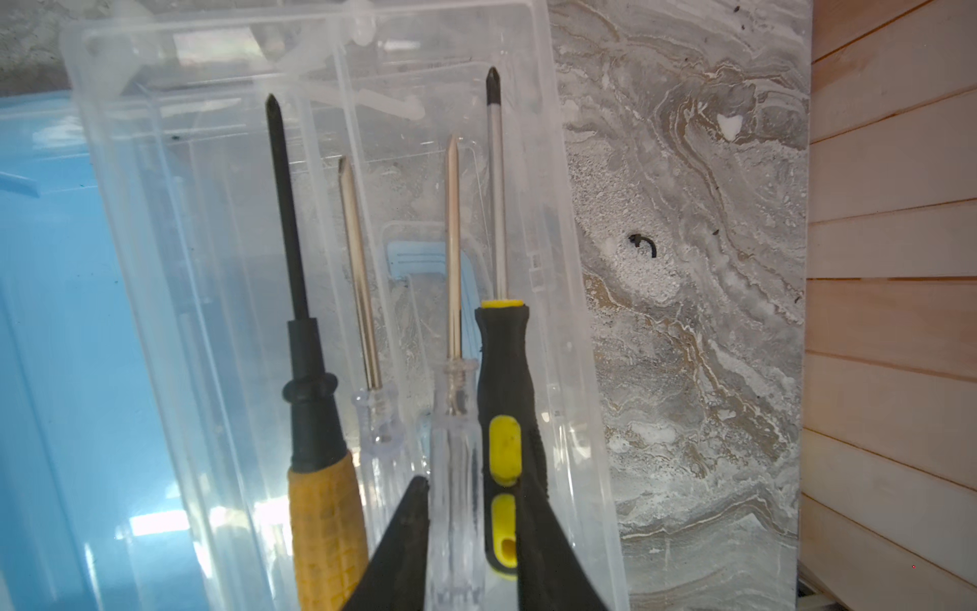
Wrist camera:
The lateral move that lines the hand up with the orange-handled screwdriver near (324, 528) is 4cm to the left.
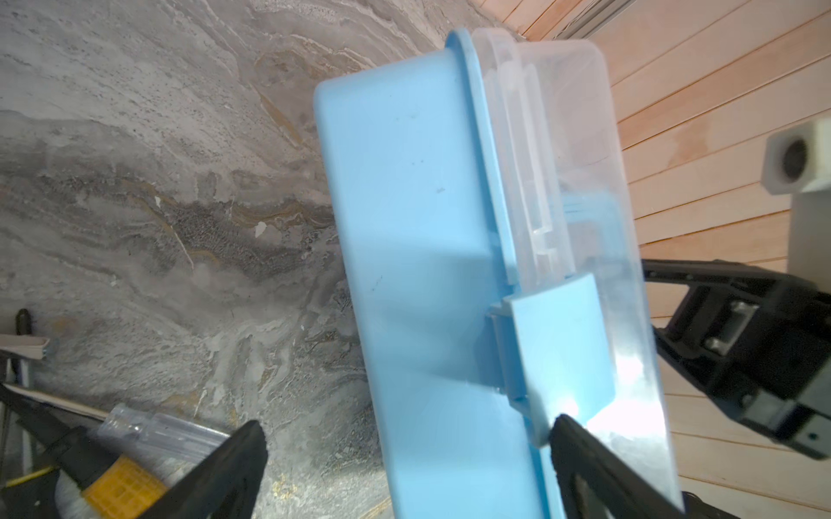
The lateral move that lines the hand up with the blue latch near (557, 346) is 6cm to the right.
